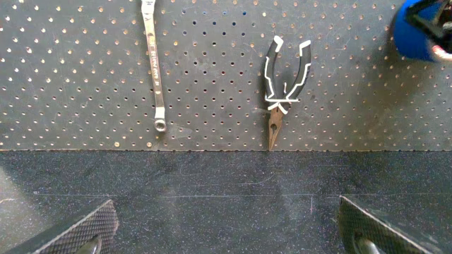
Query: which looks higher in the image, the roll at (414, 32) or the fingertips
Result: The roll at (414, 32)
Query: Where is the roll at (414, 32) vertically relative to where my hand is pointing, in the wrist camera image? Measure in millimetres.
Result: 54 millimetres up
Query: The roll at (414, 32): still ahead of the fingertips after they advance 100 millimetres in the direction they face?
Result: Yes
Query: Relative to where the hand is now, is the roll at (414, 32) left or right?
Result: Right
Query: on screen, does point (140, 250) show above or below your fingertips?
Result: Below
